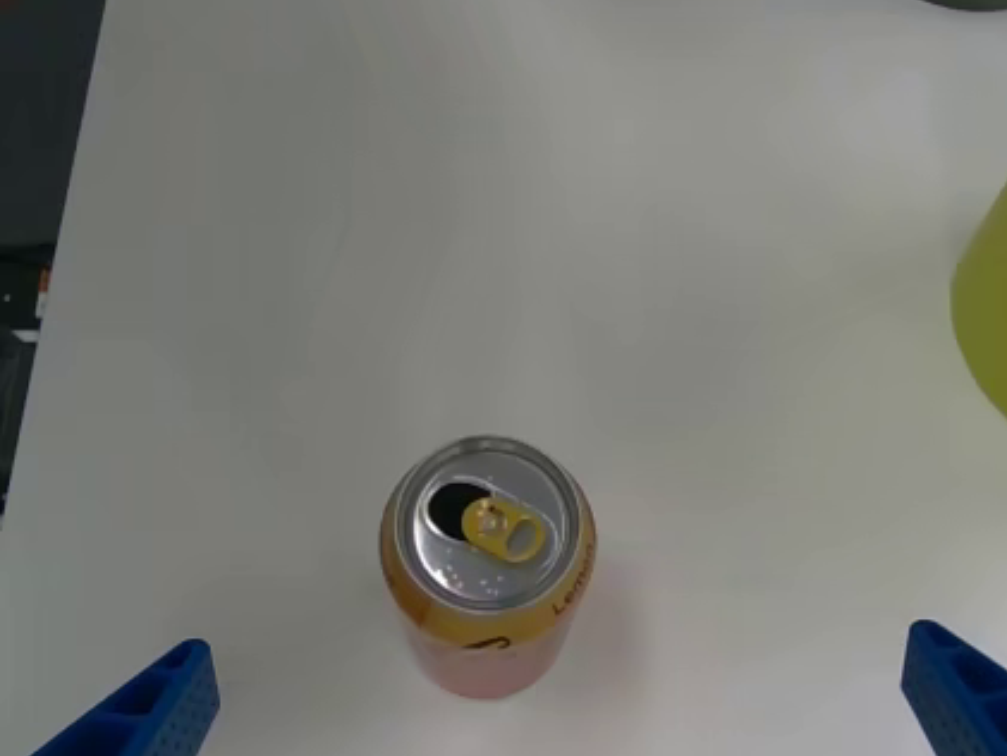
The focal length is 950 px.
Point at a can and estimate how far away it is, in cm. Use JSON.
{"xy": [489, 565], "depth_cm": 26.9}
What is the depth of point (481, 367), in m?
0.43
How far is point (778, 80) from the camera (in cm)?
54.6
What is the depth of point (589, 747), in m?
0.36
